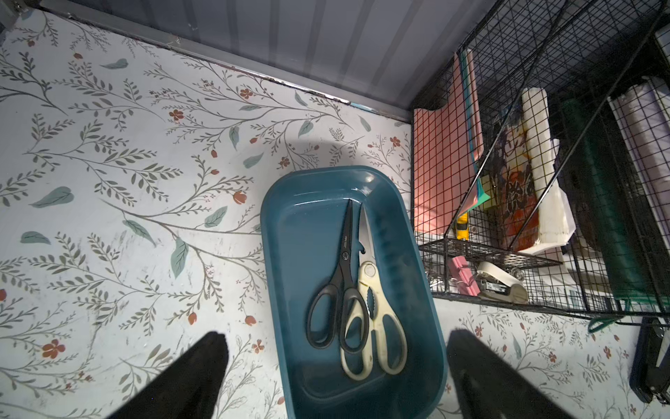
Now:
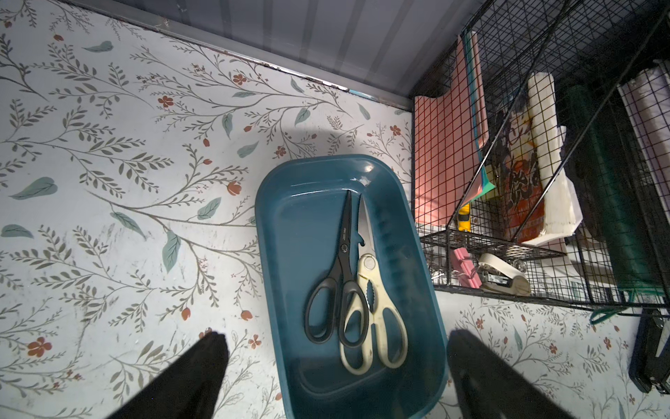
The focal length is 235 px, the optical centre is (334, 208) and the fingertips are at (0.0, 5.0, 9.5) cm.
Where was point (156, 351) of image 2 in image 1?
[164, 354]
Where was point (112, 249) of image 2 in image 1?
[123, 255]
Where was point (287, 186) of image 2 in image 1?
[290, 195]
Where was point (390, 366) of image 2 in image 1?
[390, 373]
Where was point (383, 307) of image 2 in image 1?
[383, 314]
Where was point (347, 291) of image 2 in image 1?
[347, 298]
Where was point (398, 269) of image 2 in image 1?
[397, 276]
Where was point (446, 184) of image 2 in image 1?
[444, 194]
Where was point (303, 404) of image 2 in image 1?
[305, 408]
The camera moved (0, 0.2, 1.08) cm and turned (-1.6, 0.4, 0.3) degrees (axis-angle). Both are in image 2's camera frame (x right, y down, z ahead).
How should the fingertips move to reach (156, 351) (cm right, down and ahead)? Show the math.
Same point in image 1: (164, 354)
Lens distortion: small
Without the rotation = (164, 354) rotated by (1.6, -0.4, -0.3) degrees = (165, 347)
Disparity in x = 165 − 156 = 9 px, too small to triangulate
Depth ≈ 22.1 cm
Right of the camera ≈ -16.8 cm
Down from the camera ≈ 12.6 cm
Offset = (right, down, depth) − fingertips = (-16.8, 12.6, 22.1) − (0.0, 5.0, 9.5) = (-16.8, 7.6, 12.6) cm
Would the fingertips close on that exact spot? no
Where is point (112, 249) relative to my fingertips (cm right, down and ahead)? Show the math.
Same point in image 1: (123, 255)
Lens distortion: small
Without the rotation = (123, 255) rotated by (1.6, -0.4, -0.3) degrees = (121, 250)
Disparity in x = 121 − 112 = 9 px, too small to triangulate
Depth ≈ 23.3 cm
Right of the camera ≈ -22.1 cm
Down from the camera ≈ 3.8 cm
Offset = (right, down, depth) − fingertips = (-22.1, 3.8, 23.3) − (0.0, 5.0, 9.5) = (-22.1, -1.2, 13.8) cm
Would the fingertips close on that exact spot? no
